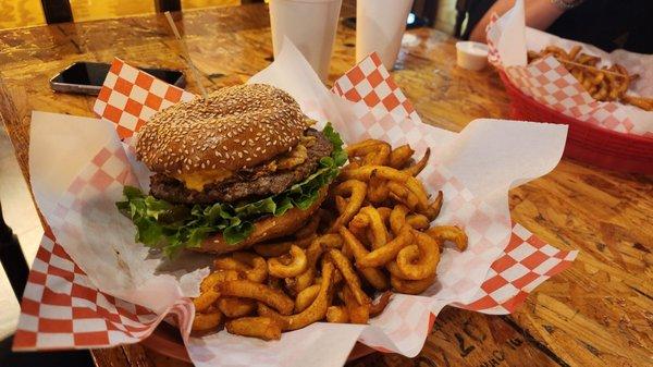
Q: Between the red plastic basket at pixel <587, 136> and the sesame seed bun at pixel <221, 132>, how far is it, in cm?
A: Around 33 cm.
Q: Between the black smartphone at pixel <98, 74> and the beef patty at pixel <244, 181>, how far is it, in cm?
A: Around 30 cm.
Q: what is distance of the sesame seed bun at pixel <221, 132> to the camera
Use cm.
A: Around 37 cm.
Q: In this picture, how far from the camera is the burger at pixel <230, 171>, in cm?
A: Looks like 37 cm.
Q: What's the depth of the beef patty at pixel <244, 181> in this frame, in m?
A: Roughly 0.37 m.
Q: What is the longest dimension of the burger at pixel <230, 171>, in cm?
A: Probably 15 cm.
